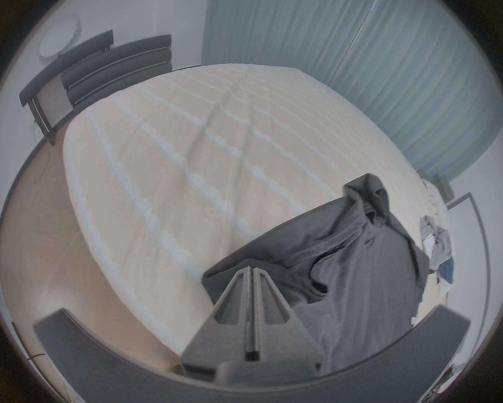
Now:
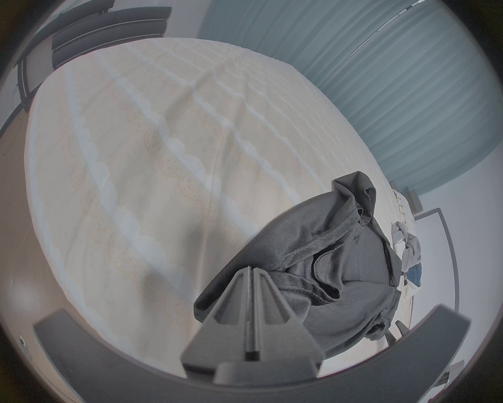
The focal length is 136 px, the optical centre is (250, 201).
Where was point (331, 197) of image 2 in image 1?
[339, 203]
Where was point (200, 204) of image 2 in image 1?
[219, 224]
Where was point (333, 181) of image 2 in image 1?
[344, 186]
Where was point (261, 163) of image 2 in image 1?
[267, 183]
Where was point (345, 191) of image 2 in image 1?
[354, 195]
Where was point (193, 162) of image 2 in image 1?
[212, 191]
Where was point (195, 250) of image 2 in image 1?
[217, 257]
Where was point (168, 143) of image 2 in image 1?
[192, 179]
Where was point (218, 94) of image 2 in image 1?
[226, 125]
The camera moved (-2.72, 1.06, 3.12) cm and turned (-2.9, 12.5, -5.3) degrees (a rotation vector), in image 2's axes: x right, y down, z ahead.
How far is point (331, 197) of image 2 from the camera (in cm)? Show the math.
Same point in image 1: (339, 203)
Lens distortion: too large to triangulate
Estimated depth: about 18.1 cm
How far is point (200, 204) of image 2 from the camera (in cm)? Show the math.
Same point in image 1: (219, 224)
Lens distortion: small
With the camera's turn undone = (219, 224) rotated by (2.9, -12.5, 5.3) degrees = (184, 214)
Parallax in x = 184 - 200 = -16 px
Pixels from centre = 184 - 250 = -66 px
Depth = (focal length * move right - pixels from centre * move ahead) / parallax = (136 * (-2.72) - (-66) * 3.12) / (-16) = (-369.92 - (-205.92)) / (-16) = -164 / (-16) = 10.2 cm
